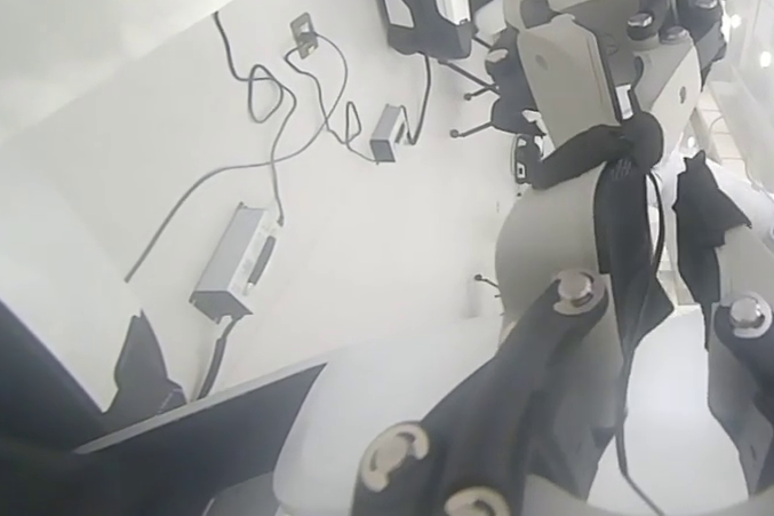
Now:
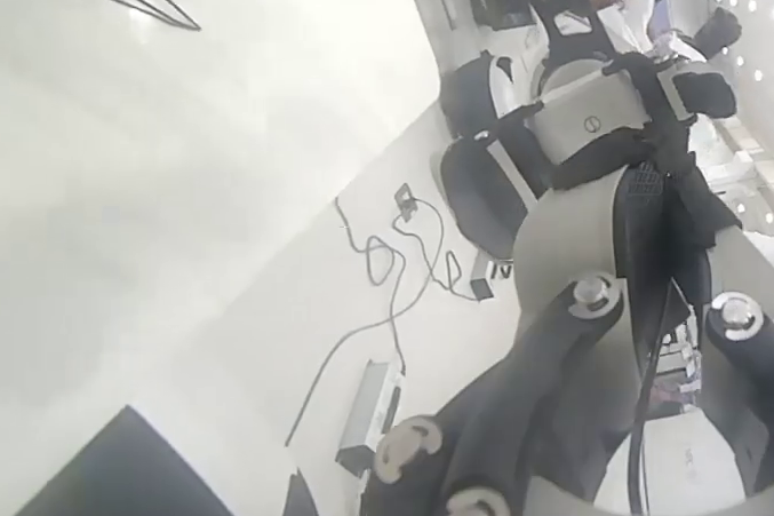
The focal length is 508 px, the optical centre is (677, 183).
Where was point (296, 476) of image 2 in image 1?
[138, 318]
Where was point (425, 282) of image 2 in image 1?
[318, 130]
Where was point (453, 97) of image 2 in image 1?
out of view
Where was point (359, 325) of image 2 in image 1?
[231, 163]
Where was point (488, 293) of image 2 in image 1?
[389, 157]
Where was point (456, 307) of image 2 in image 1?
[350, 164]
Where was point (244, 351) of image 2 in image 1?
[77, 167]
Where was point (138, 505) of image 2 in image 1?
out of view
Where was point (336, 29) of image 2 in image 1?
out of view
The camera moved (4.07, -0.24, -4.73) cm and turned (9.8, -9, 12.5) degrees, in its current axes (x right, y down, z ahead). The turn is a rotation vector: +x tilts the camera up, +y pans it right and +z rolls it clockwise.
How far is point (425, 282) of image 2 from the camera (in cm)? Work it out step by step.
In image 1: (318, 130)
Lens distortion: small
With the camera's turn undone = (318, 130) rotated by (-9.8, 9, -12.5) degrees = (430, 282)
Shift in x = 430 - 425 = 5 px, too small to triangulate
Depth by eye: about 193.5 cm
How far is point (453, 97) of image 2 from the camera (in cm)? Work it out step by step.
In image 1: out of view, so can't triangulate
Depth by eye: about 237.9 cm
